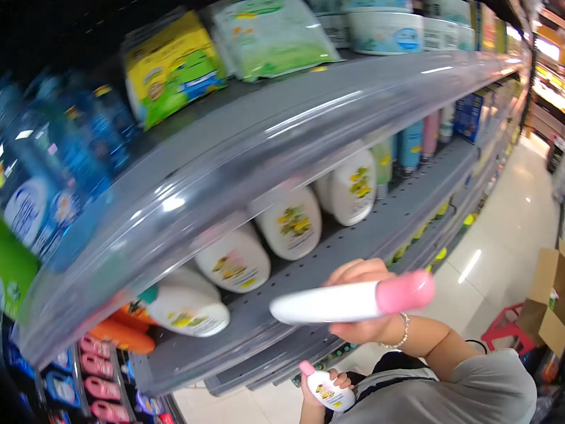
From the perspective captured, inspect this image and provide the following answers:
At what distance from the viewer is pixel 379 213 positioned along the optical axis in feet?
1.088

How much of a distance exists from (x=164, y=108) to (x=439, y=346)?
493 mm

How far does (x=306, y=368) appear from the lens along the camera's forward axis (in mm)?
381

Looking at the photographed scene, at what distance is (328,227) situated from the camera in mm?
322

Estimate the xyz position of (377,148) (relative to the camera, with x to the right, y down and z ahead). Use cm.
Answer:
(13.0, -9.0, 27.2)

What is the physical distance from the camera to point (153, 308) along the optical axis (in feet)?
0.603

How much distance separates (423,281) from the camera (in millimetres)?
106

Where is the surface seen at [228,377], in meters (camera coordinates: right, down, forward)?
(-0.140, 0.390, 0.396)

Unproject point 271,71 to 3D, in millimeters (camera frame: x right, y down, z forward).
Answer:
(-13, -137, 181)

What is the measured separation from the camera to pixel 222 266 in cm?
23.7

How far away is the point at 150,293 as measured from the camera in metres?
0.176

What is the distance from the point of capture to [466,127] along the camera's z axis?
0.366m

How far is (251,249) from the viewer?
26.0 centimetres
